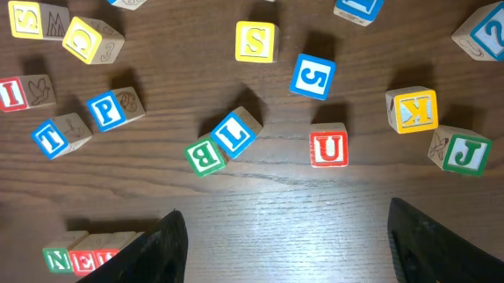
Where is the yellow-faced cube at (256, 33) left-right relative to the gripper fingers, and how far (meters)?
left by 0.017 m
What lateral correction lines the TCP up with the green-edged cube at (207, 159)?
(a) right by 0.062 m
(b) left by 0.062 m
(b) left by 0.062 m
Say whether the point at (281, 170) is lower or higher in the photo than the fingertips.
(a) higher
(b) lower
(a) higher
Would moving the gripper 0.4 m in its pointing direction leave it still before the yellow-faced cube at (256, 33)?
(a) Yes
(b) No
(b) No
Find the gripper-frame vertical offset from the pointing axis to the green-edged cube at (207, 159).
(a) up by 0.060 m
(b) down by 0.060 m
(b) down by 0.060 m
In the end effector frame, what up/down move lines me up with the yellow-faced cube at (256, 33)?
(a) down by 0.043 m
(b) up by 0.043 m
(b) up by 0.043 m
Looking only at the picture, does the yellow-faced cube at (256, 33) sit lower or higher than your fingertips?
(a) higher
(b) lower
(a) higher
